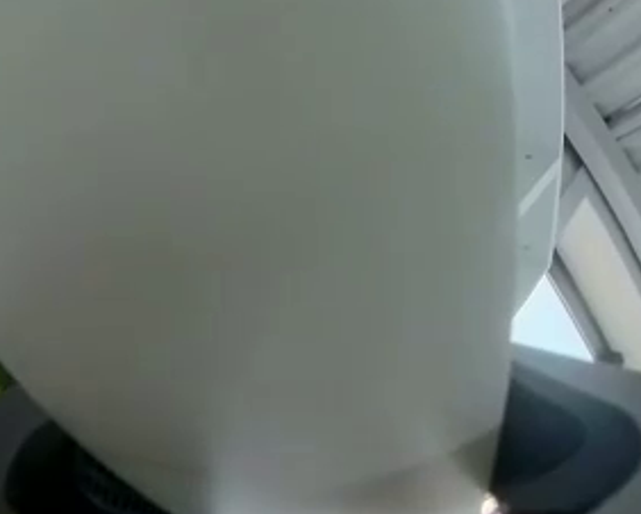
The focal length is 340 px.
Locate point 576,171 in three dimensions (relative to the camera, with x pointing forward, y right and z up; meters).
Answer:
(1.213, 1.076, 0.303)

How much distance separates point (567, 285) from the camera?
1505 mm

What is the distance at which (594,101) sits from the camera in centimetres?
115.4

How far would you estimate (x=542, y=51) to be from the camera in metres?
0.453

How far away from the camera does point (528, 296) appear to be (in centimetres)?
69.7

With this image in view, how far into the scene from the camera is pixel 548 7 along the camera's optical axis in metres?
0.395

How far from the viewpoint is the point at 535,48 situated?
0.460 m

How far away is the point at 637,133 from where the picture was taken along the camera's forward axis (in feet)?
3.544

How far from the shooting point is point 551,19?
405 mm

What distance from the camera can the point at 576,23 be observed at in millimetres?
984
